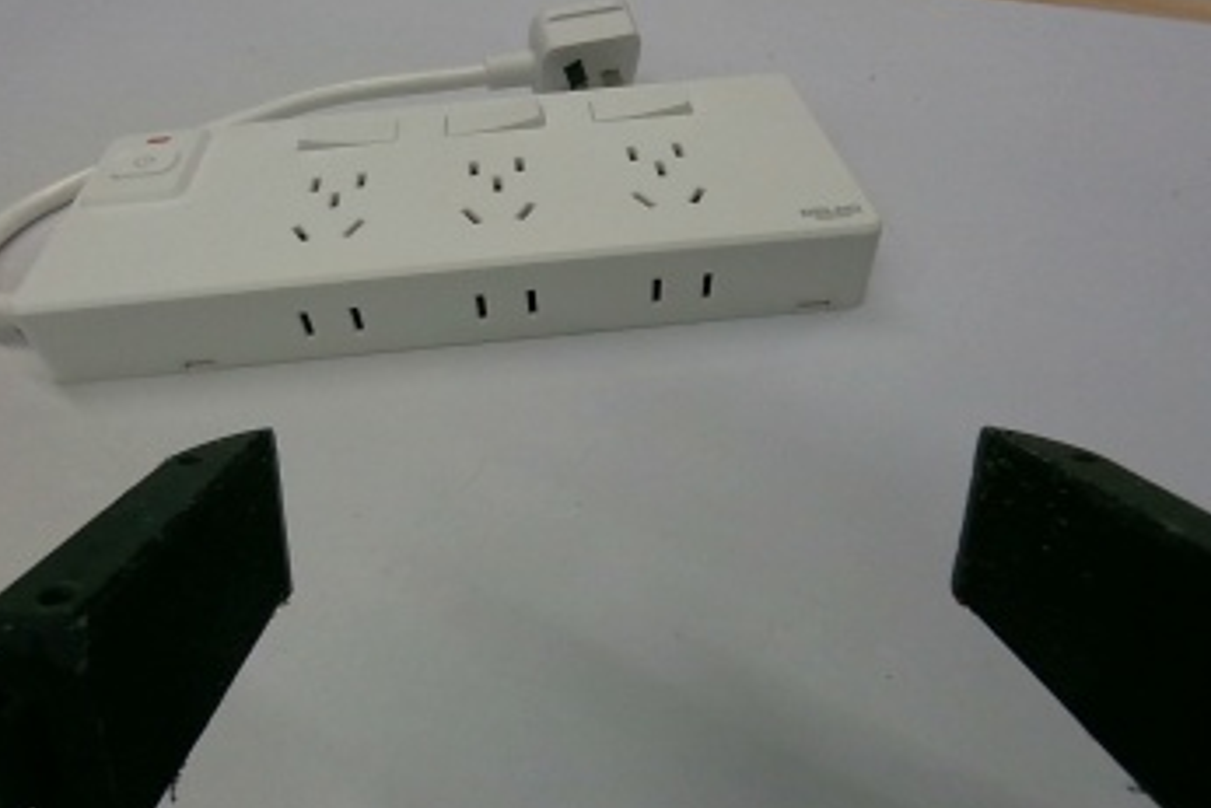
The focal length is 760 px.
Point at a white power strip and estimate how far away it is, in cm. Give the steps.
Pixel: (477, 222)
Endpoints: (38, 263), (853, 185)
Apparent size = sqrt((853 - 38)^2 + (263 - 185)^2) = 819 px
Real size ≈ 20.8 cm
Depth = focal length * real size / apparent size = 760 * 20.8 / 819 = 19.3 cm
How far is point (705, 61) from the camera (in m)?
0.30
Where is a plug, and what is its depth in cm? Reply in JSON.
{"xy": [582, 54], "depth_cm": 25.4}
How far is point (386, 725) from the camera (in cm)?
13.2
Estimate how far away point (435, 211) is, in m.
0.20
